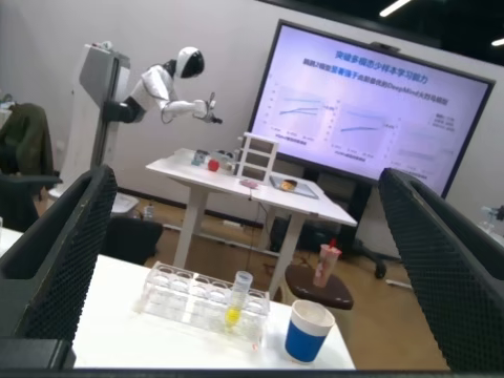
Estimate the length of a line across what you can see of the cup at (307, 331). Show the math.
True size ≈ 6.6 cm
Edges: (289, 328), (327, 335)
Apparent size = sqrt((327 - 289)^2 + (335 - 328)^2) = 39 px
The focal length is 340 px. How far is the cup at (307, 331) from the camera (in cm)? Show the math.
Distance from the camera = focal length * true size / apparent size = 340 * 6.6 / 39 = 57.5 cm
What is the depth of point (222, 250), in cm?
283.5
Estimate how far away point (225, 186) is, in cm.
189.1
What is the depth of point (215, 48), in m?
3.300
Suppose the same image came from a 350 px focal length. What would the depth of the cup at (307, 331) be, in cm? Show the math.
Distance from the camera = focal length * true size / apparent size = 350 * 6.6 / 39 = 59.2 cm
